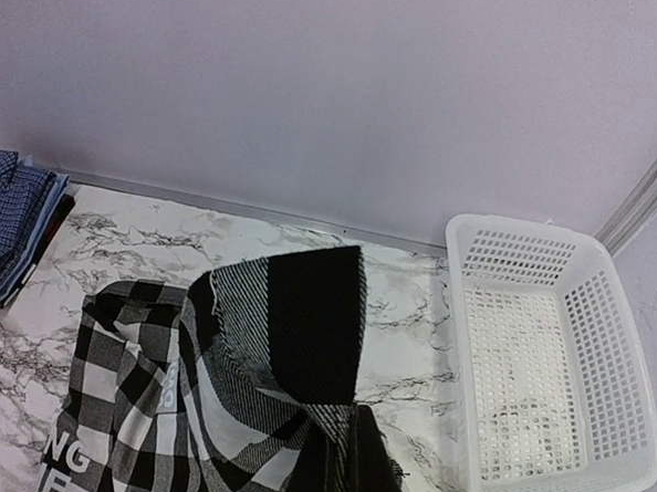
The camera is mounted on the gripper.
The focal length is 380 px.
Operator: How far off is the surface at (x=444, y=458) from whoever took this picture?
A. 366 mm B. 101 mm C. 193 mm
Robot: A
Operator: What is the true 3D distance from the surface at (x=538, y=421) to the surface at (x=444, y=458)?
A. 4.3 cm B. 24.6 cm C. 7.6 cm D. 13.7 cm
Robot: D
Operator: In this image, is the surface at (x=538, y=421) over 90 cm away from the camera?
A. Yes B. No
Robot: B
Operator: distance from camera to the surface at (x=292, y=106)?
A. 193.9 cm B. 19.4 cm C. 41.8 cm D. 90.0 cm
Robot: C
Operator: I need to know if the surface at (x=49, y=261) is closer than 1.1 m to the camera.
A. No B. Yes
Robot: B
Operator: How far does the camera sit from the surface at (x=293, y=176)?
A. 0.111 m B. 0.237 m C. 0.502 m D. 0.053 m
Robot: C
